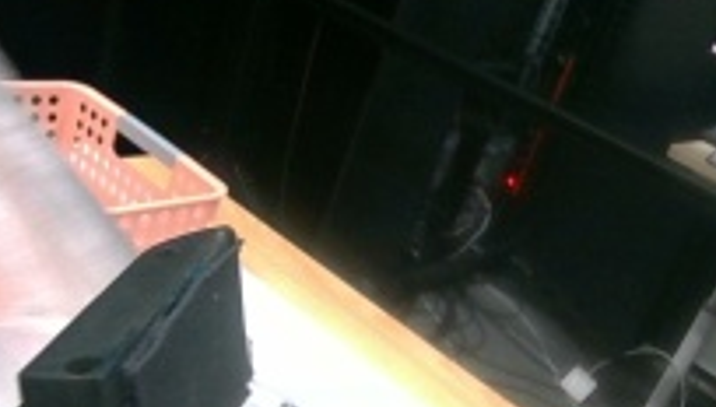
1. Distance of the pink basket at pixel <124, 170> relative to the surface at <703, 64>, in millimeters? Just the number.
1633
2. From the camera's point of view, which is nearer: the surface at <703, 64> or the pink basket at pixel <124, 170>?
pink basket at pixel <124, 170>
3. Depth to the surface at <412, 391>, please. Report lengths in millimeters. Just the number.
581
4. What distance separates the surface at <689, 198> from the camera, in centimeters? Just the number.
108.6
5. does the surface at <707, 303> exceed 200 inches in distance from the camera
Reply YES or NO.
NO
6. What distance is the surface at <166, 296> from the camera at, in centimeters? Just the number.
8.3
